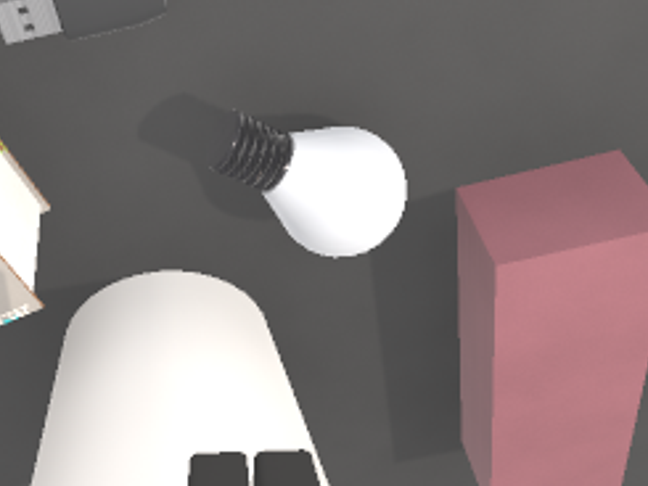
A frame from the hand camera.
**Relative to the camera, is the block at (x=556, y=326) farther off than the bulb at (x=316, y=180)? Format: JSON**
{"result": true}

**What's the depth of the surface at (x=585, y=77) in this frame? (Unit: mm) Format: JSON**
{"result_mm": 207}

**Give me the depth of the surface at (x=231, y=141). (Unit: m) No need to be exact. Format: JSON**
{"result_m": 0.17}

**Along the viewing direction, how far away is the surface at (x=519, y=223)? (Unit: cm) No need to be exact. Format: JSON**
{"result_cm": 21}

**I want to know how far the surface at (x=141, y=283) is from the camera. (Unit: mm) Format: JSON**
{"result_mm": 214}

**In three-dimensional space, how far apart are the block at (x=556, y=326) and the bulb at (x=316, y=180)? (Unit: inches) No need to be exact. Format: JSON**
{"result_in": 3}

